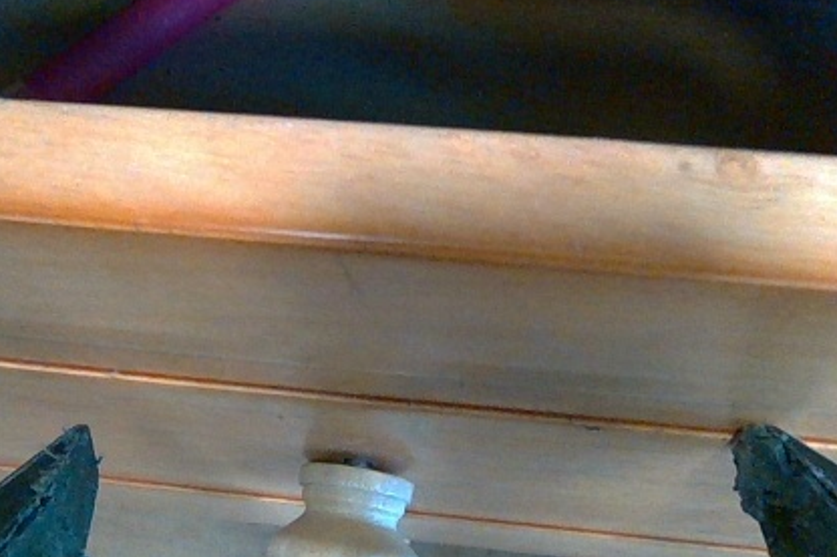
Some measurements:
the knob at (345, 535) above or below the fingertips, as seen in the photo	Below
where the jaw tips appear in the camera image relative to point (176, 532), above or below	Above
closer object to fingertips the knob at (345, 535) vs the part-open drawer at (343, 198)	The knob
